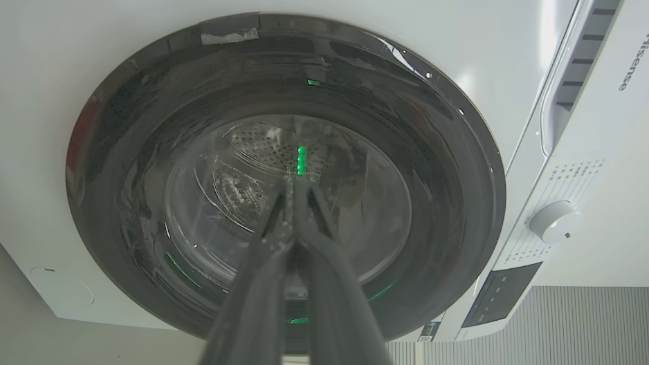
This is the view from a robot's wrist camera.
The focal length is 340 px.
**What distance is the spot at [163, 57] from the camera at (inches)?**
10.9 inches.

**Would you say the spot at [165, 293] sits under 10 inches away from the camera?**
No.

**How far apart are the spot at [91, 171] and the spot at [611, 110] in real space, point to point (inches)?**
22.2 inches.

